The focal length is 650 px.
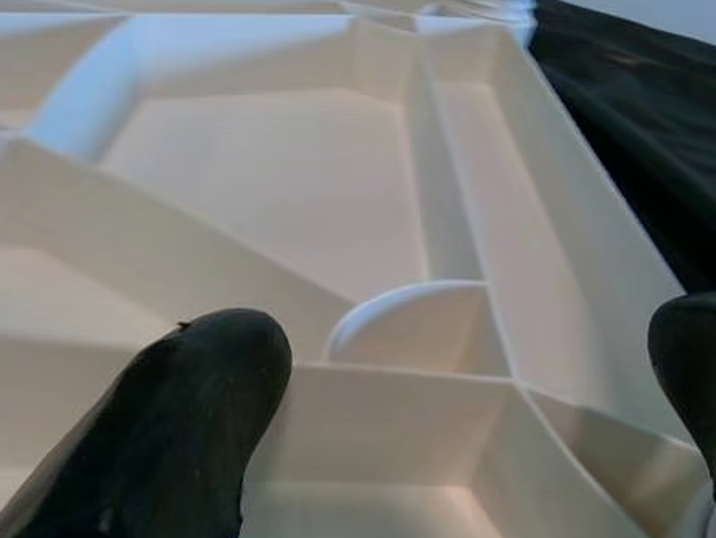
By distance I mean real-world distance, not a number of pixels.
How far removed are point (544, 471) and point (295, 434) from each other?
0.046 m

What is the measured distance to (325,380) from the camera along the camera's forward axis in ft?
0.349

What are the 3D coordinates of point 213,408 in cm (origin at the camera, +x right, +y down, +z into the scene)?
(-1.6, 1.6, 7.5)

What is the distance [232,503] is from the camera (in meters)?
0.090

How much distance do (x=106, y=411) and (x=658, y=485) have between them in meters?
0.090

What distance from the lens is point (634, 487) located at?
110 millimetres

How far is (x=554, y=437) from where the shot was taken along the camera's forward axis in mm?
114

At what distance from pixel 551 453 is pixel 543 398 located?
0.033 feet

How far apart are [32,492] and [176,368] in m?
0.018

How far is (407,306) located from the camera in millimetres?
127

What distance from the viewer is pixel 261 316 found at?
0.100m

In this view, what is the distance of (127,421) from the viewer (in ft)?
0.218

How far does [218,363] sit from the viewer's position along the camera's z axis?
7.9 centimetres

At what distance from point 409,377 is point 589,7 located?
0.560 meters

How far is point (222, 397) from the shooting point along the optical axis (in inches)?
3.04

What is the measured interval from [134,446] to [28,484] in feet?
0.036

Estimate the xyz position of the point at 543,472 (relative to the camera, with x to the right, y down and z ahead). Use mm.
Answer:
(35, 38, 117)

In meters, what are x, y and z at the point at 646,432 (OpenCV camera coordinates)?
(0.050, 0.028, 0.107)
